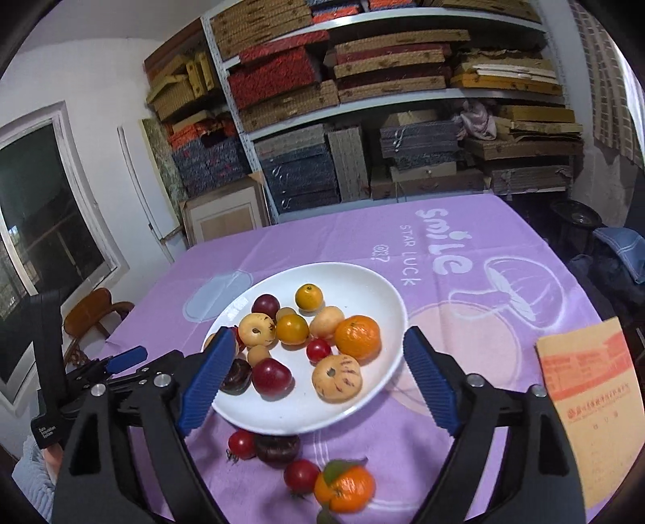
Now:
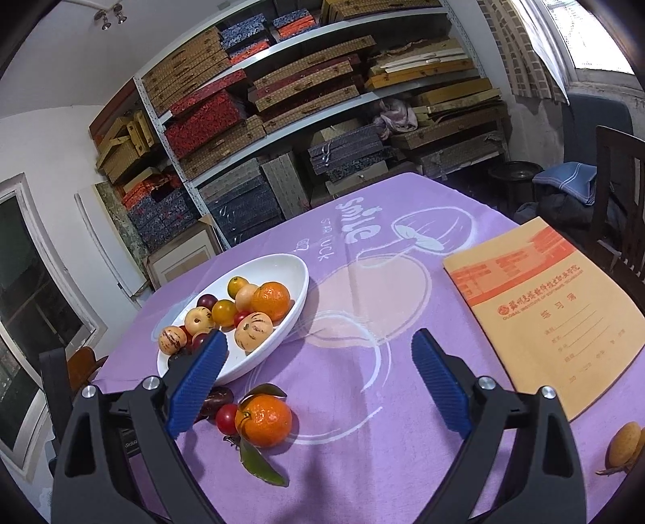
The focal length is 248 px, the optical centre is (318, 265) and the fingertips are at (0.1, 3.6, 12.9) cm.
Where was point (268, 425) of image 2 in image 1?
[356, 501]
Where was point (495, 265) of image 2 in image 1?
[576, 361]
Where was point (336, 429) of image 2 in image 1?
[415, 500]
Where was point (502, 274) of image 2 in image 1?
[578, 374]
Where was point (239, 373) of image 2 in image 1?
[314, 425]
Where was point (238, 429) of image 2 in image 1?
[320, 497]
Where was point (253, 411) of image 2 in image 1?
[343, 487]
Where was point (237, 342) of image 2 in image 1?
[316, 385]
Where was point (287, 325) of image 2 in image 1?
[378, 380]
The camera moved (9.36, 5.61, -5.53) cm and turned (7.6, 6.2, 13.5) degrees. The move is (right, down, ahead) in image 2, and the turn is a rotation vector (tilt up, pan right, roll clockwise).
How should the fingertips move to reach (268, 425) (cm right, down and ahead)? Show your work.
Same point in image 1: (356, 501)
Lens distortion: too large to triangulate
Depth ~ 15.1 cm
Right of the camera ~ -3.7 cm
Down from the camera ~ 11.7 cm
Offset = (right, down, depth) - fingertips = (-3.7, 11.7, 15.1) - (0.1, 3.6, 12.9) = (-3.8, 8.1, 2.2) cm
If I closed now, would that point be between the fingertips? no
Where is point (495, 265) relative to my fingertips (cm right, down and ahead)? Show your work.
Same point in image 1: (576, 361)
Lens distortion: too large to triangulate
Depth ~ 20.9 cm
Right of the camera ~ 18.3 cm
Down from the camera ~ 0.0 cm
Offset = (right, down, depth) - fingertips = (18.3, 0.0, 20.9) - (0.1, 3.6, 12.9) = (18.2, -3.6, 8.0) cm
If I closed now, would that point be between the fingertips? no
